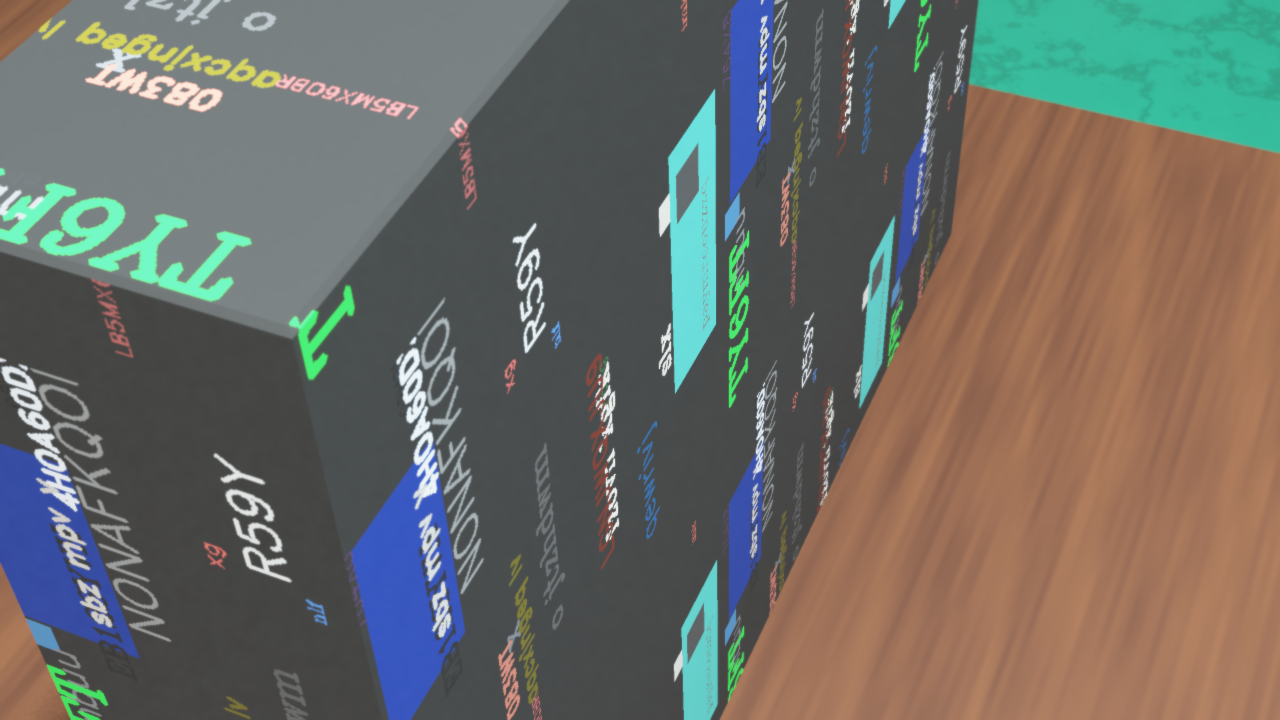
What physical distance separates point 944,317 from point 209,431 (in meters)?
0.32

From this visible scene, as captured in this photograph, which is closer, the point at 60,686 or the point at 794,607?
the point at 60,686

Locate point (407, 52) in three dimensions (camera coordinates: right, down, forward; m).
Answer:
(-0.026, -0.035, 0.200)

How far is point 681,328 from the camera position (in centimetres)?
28.4

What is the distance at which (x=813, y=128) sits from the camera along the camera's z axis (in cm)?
32.7

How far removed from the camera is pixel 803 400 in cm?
37.9

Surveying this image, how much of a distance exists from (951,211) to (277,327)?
34.3 cm

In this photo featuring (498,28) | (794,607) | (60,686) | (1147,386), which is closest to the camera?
(498,28)

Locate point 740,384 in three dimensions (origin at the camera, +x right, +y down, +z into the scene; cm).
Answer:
(1.8, 0.4, 32.7)

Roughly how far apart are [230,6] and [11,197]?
0.126 ft

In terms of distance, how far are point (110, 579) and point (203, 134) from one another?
0.06 meters

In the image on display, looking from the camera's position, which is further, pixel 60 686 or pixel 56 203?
pixel 60 686

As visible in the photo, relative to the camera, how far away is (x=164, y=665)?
0.23m

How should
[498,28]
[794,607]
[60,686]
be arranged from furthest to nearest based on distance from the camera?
[794,607] > [60,686] > [498,28]

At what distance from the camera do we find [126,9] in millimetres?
208

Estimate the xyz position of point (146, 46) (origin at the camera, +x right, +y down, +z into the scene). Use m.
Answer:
(-0.056, -0.036, 0.203)

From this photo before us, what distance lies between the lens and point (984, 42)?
2.19 meters

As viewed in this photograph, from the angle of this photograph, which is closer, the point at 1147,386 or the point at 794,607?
the point at 794,607

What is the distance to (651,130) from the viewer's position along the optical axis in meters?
0.25

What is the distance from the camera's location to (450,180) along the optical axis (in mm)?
191

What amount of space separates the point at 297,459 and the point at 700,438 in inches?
5.40

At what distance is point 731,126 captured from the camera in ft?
0.92
